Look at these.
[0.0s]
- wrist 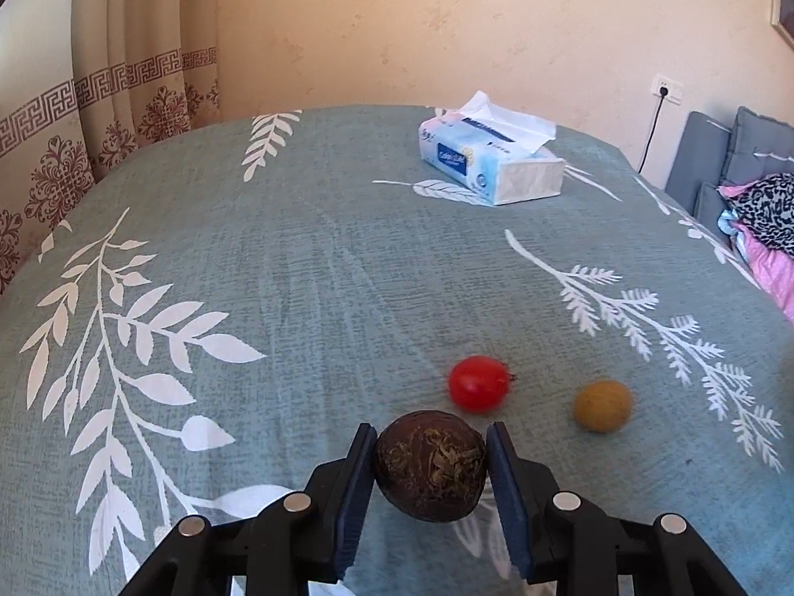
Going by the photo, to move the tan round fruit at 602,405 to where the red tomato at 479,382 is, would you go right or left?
left
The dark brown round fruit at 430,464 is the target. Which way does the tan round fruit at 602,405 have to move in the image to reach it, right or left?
left
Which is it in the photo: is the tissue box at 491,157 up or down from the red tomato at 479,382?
up
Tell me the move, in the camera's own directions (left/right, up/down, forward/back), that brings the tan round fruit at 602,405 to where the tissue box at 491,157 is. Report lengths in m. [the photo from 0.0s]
left 0.029 / up 0.182 / forward 0.119
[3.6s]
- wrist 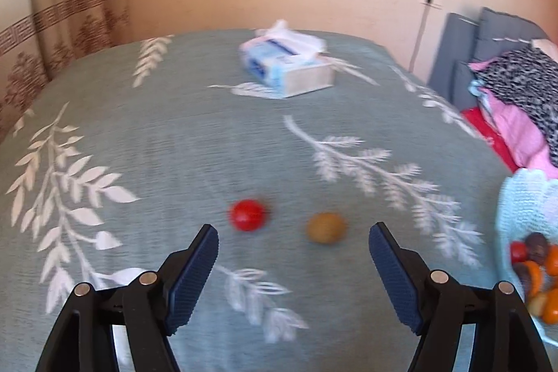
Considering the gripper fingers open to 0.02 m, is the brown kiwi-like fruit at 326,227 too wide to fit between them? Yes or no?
yes
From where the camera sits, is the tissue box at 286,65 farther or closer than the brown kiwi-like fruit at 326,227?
farther
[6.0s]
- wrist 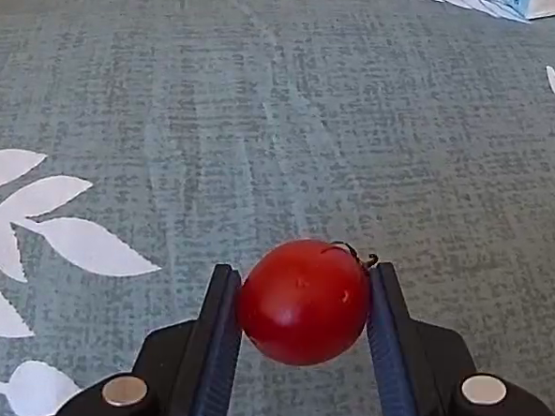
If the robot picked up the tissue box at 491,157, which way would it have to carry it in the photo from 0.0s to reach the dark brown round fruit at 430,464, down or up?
down
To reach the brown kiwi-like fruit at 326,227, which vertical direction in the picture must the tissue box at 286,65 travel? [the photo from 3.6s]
down
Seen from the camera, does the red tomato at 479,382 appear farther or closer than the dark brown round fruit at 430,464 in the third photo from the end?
farther
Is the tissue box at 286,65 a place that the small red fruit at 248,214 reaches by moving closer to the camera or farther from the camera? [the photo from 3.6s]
farther
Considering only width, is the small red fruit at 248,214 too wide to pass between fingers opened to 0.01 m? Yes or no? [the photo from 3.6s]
yes
